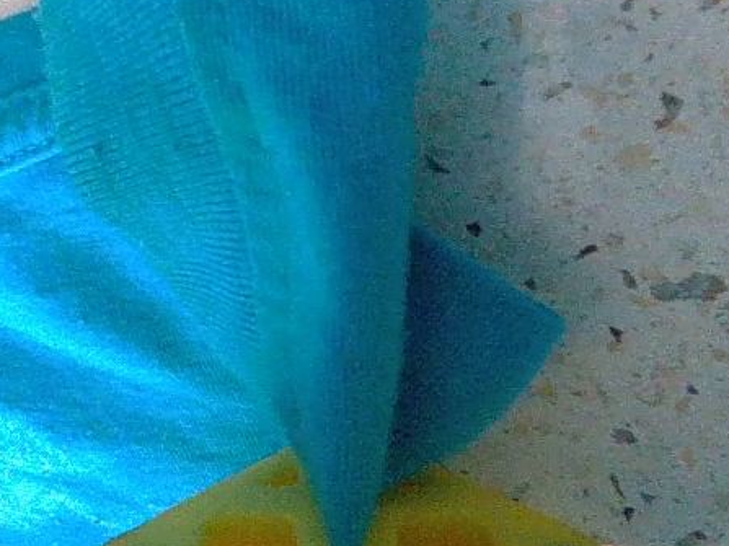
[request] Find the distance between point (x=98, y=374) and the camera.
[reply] It's about 10.6 cm away.
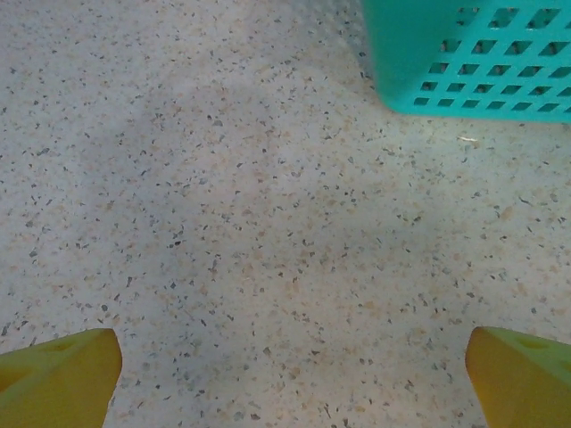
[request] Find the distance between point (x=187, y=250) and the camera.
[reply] It's about 16.3 cm away.
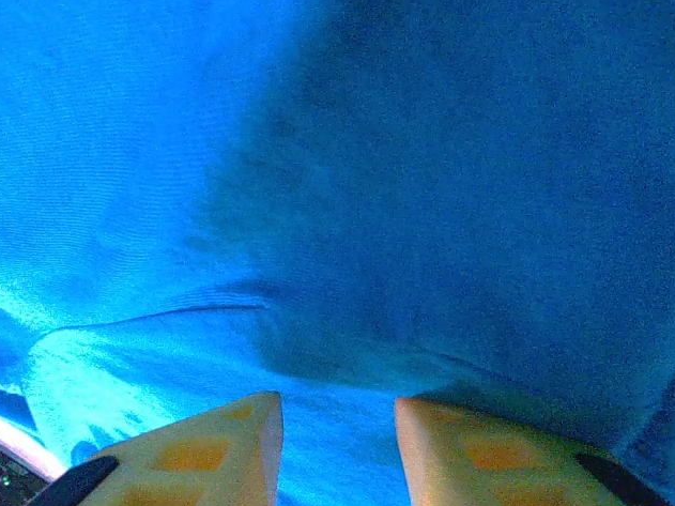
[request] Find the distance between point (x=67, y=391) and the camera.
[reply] It's about 15.1 cm away.
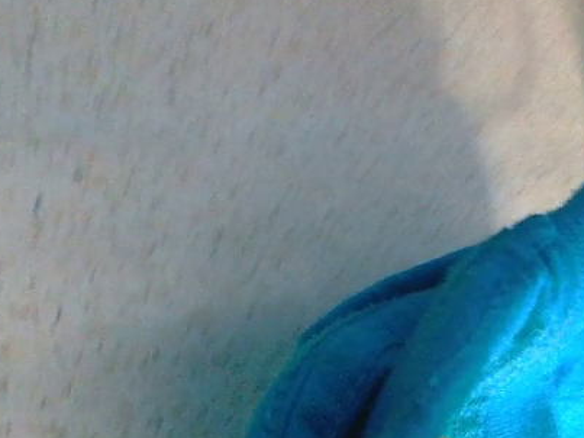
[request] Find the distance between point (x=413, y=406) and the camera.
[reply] It's about 6.9 cm away.
